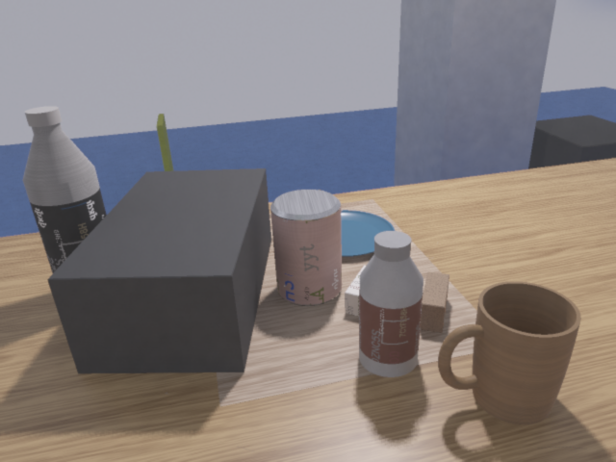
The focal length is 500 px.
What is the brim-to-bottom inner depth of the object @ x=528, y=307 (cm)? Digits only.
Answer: 8.8
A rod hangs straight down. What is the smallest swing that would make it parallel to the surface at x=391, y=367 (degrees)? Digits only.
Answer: 1
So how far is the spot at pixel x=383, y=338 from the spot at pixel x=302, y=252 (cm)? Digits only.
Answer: 12.9
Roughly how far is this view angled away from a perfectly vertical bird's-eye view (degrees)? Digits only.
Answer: 63
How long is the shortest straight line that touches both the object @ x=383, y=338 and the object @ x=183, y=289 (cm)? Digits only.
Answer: 10.5
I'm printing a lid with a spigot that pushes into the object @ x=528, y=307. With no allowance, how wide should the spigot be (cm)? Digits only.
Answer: 6.6
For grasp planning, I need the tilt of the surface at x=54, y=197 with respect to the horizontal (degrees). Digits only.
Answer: 90
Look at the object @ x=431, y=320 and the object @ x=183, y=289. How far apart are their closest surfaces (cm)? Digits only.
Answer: 16.7
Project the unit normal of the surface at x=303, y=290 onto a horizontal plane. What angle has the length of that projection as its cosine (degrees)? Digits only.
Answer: 0
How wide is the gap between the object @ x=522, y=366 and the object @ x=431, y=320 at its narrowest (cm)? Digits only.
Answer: 5.7
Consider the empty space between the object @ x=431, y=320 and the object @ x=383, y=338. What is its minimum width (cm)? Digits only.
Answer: 2.5
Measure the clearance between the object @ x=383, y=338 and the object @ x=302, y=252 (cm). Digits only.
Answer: 7.4
